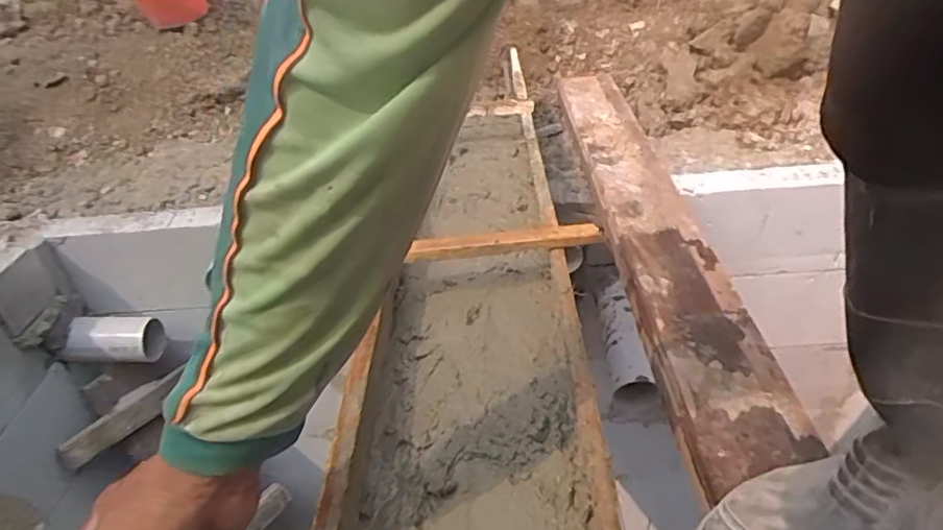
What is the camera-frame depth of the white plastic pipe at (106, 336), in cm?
122.7
